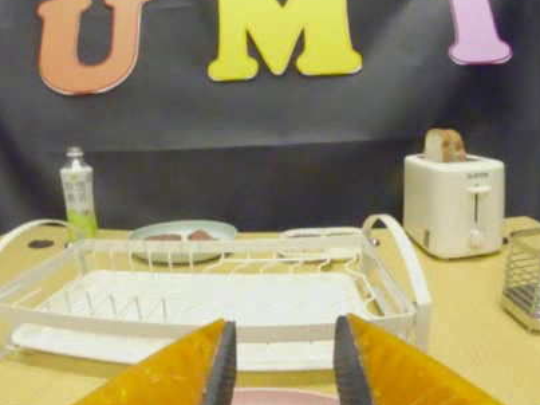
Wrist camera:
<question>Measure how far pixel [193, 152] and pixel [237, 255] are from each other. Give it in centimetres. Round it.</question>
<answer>Straight line: 36 cm.</answer>
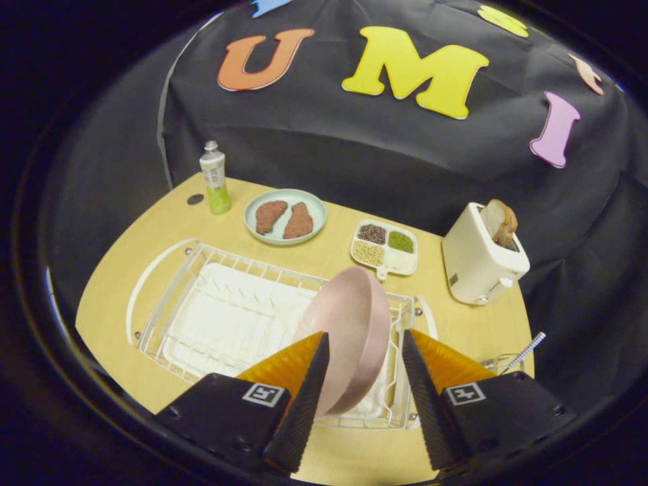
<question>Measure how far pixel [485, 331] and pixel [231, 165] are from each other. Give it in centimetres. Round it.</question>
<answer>Straight line: 95 cm.</answer>
